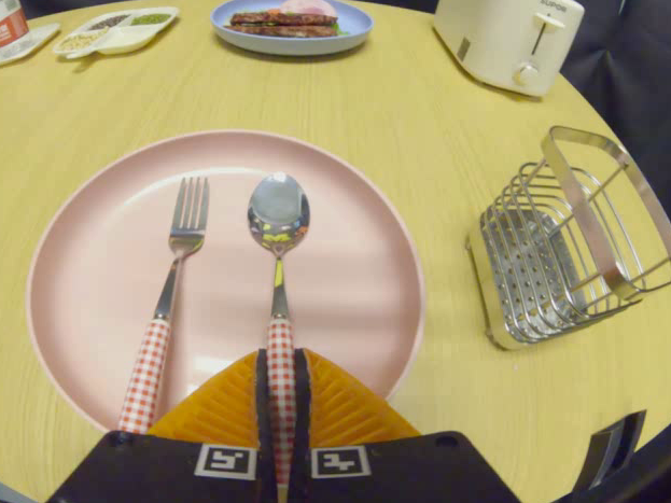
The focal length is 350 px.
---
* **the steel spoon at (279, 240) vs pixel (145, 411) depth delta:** 8 centimetres
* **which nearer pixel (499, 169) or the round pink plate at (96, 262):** the round pink plate at (96, 262)
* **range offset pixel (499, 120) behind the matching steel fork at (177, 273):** 15 centimetres
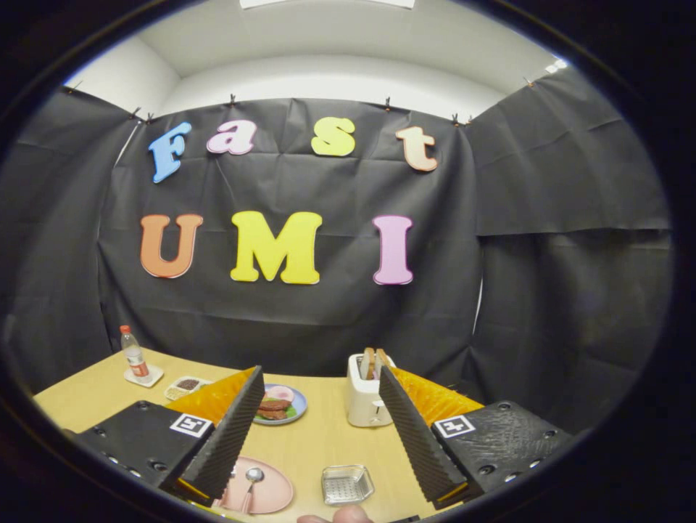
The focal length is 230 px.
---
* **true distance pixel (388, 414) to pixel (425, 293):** 60 centimetres
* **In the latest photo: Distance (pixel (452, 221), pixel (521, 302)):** 48 centimetres
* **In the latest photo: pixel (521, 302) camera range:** 65 centimetres
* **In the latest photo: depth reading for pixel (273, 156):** 92 centimetres
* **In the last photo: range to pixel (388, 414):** 43 centimetres
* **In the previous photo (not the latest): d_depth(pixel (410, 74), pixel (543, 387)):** 16 centimetres
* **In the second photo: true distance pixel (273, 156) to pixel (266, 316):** 79 centimetres
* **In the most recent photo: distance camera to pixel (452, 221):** 94 centimetres
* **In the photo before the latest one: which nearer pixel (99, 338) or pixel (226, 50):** pixel (99, 338)
